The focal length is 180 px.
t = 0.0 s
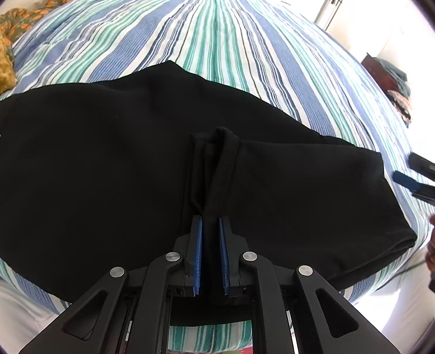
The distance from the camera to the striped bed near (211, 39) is eleven inches.
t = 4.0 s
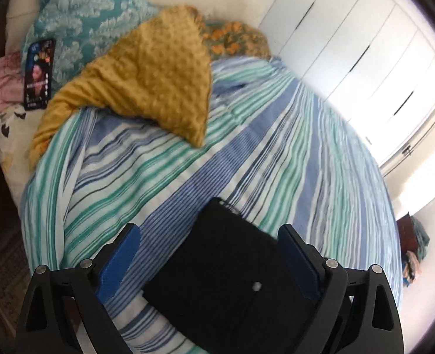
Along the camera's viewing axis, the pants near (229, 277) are seven inches out.
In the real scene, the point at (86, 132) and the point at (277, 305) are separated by fifteen inches, point to point.
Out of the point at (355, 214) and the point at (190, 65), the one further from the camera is the point at (355, 214).
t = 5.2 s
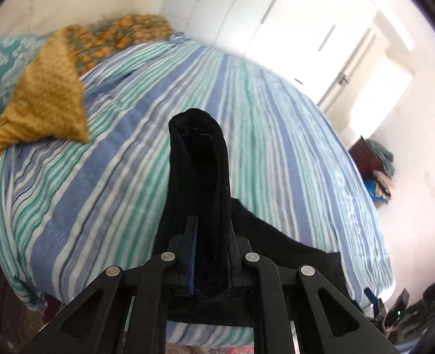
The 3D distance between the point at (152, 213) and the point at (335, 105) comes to one hundred twenty-four inches.
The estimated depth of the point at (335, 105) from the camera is ninety-two inches.
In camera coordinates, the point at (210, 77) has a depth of thirty-two inches.
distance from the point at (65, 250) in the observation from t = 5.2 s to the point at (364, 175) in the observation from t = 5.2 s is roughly ninety-eight inches
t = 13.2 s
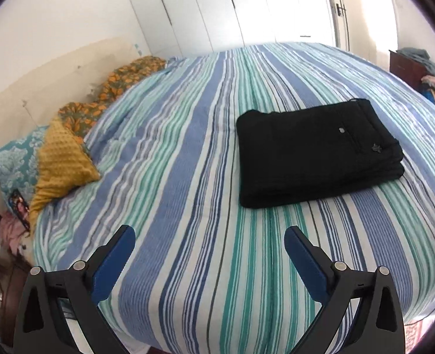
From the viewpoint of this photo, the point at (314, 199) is nine inches away.
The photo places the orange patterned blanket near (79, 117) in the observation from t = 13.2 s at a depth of twenty-two inches.
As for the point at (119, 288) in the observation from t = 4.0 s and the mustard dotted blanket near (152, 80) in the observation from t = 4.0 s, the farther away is the mustard dotted blanket near (152, 80) in the observation from t = 4.0 s.
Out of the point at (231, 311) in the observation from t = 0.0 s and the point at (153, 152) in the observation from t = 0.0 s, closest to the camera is the point at (231, 311) in the observation from t = 0.0 s.
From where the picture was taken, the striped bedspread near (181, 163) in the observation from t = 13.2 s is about fifteen inches away.
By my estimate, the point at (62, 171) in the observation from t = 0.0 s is four inches from the camera.
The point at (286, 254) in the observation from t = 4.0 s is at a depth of four inches.
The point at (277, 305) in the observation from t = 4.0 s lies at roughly seven inches from the camera.
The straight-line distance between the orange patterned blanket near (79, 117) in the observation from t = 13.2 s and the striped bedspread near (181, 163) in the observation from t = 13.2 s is twenty-three inches.
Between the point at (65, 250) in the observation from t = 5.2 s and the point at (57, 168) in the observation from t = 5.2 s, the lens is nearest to the point at (65, 250) in the observation from t = 5.2 s.
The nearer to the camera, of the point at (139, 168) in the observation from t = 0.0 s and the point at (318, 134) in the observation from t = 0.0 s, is the point at (139, 168) in the observation from t = 0.0 s.
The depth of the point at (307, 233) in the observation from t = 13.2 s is eight inches.
